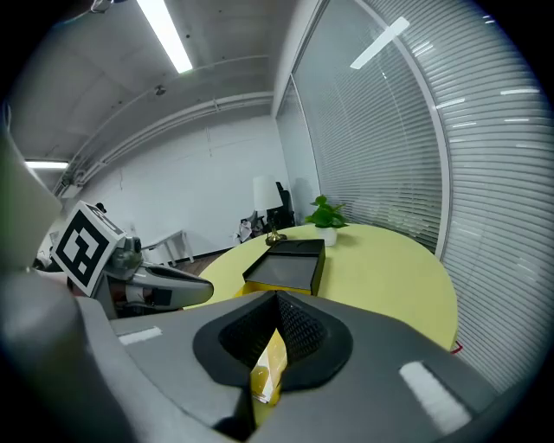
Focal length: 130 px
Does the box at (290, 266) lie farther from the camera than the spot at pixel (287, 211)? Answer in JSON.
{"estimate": false}
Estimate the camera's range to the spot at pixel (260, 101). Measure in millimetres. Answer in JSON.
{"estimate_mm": 1840}
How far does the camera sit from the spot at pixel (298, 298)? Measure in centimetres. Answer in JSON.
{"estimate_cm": 8.8}
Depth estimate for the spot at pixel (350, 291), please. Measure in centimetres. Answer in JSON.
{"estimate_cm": 30.5}
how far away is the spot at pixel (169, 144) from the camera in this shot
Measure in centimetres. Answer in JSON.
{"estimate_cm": 199.7}
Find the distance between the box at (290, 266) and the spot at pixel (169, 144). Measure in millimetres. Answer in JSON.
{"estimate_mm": 3304}
